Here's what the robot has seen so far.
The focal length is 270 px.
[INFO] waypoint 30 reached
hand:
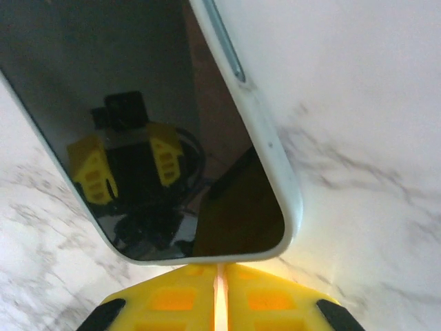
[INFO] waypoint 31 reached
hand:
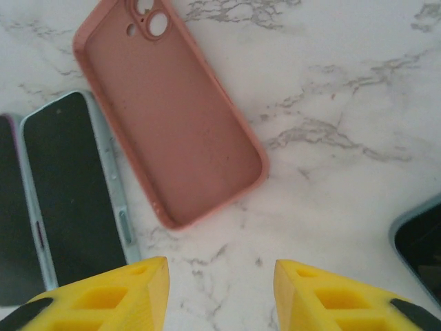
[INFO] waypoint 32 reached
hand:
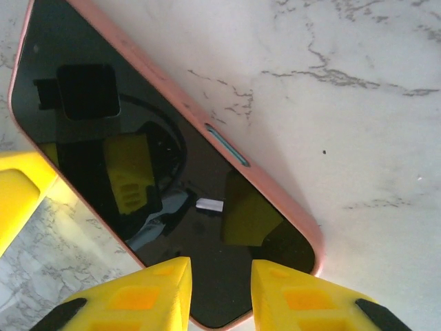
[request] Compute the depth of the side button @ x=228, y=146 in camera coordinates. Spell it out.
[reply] Nine centimetres
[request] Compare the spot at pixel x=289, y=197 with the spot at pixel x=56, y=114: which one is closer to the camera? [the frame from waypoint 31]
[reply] The spot at pixel x=289, y=197
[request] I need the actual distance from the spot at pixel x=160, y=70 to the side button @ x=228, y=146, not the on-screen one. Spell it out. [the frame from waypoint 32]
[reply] Four centimetres
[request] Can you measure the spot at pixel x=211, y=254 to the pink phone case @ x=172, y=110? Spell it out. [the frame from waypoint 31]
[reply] Nine centimetres
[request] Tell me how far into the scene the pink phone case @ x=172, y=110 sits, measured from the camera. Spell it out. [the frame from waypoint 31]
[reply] Sixteen centimetres
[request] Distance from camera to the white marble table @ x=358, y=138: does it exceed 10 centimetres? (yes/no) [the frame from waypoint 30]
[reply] No
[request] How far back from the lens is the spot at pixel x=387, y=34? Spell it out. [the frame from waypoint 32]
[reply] Seven centimetres
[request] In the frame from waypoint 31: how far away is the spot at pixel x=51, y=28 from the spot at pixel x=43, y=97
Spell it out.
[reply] Five centimetres
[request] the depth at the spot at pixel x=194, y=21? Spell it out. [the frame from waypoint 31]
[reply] Sixteen centimetres
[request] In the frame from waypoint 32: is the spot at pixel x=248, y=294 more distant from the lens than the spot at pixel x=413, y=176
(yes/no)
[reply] Yes
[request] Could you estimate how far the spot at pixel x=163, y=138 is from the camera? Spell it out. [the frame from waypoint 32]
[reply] Ten centimetres
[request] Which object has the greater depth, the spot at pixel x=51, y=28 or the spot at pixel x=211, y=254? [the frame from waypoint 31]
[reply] The spot at pixel x=51, y=28
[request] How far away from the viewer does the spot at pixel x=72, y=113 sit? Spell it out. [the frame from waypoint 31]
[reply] Eighteen centimetres
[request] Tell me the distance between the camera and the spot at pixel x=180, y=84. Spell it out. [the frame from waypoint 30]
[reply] Six centimetres
